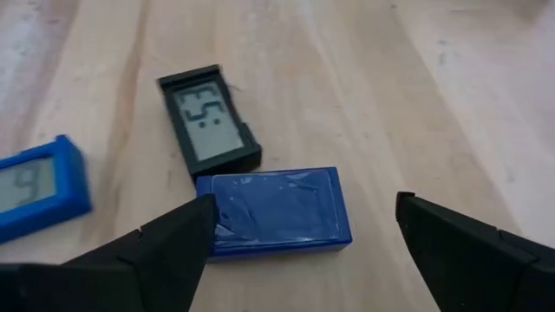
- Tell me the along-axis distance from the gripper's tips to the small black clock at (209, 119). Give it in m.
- 0.038 m or so.
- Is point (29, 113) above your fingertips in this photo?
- Yes.
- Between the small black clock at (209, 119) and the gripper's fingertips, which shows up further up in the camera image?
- The small black clock at (209, 119) is further up in the camera image.
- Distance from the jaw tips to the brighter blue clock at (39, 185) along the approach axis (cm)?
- The brighter blue clock at (39, 185): 0.6 cm.
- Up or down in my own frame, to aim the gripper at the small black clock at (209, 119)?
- The gripper should go up.
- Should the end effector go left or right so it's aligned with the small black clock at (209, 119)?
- That's left.
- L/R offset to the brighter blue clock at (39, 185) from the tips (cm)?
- My estimate is 10.9 cm to the left.
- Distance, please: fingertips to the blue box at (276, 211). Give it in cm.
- Looks like 1.3 cm.
